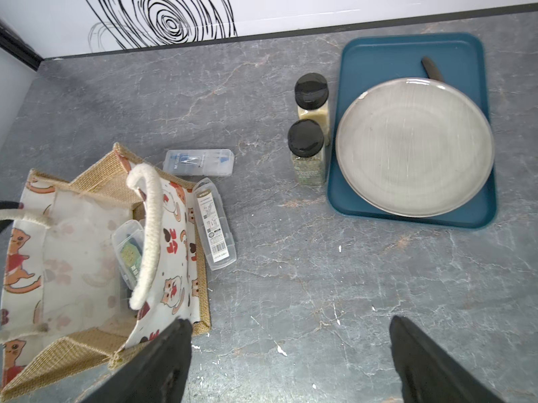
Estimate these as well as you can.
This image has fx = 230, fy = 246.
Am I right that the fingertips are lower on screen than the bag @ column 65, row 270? Yes.
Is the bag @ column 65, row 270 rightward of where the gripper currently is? No.
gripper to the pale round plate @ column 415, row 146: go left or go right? Right.
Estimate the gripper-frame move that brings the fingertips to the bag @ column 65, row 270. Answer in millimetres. Left by 284 millimetres, down by 111 millimetres and forward by 150 millimetres.
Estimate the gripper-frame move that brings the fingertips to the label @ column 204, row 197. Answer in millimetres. Left by 148 millimetres, down by 77 millimetres and forward by 277 millimetres.
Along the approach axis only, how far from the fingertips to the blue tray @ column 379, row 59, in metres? 0.390 metres.
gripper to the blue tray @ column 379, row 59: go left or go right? Right.
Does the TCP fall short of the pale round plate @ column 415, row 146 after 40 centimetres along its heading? No.
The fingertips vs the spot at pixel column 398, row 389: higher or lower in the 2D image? Higher.
